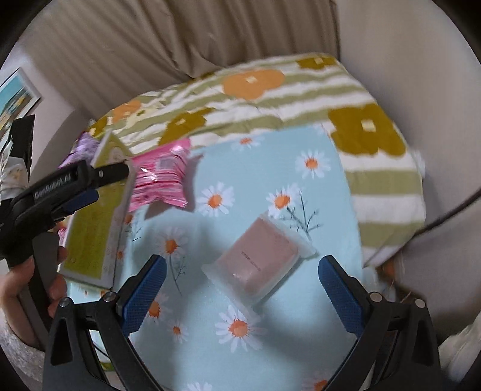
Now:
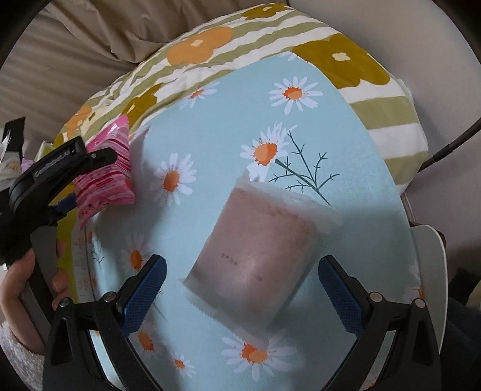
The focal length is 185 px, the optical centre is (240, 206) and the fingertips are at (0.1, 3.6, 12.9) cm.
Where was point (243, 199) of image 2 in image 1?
[261, 225]
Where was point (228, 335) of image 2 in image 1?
[226, 309]
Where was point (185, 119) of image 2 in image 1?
[234, 160]
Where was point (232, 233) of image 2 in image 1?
[251, 242]
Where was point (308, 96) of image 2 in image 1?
[321, 168]
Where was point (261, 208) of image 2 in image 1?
[270, 233]
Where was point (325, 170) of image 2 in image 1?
[315, 221]
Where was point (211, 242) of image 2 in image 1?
[235, 245]
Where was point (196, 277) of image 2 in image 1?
[219, 263]
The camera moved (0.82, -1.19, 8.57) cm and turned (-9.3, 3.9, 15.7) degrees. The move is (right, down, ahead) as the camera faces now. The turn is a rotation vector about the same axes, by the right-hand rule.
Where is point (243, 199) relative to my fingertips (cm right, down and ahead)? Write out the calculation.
Match in image 1: (261, 225)
Lens distortion: small
Without the rotation = (261, 225) rotated by (9.3, -3.9, -15.7) degrees = (249, 191)
Disparity in y = 191 - 199 = -8 px, too small to triangulate
Depth by eye ≈ 11.7 cm
Right of the camera = (x - centre x) * depth / focal length = (243 - 240) * 11.7 / 185 = 0.2 cm
Down from the camera = (y - centre y) * depth / focal length = (199 - 206) * 11.7 / 185 = -0.4 cm
From the fingertips = (right, down, depth) - fingertips = (0.2, -0.4, 11.7) - (0.1, 3.6, 12.9) = (0.1, -4.0, -1.2) cm
Would closing now pinch that exact spot? no
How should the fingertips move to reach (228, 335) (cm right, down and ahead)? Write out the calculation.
Match in image 1: (226, 309)
Lens distortion: too large to triangulate
Depth by eye ≈ 12.6 cm
Right of the camera ≈ -1.0 cm
Down from the camera ≈ 10.7 cm
From the fingertips = (right, down, depth) - fingertips = (-1.0, 10.7, 12.6) - (0.1, 3.6, 12.9) = (-1.1, 7.1, -0.3) cm
Would closing now pinch that exact spot? no
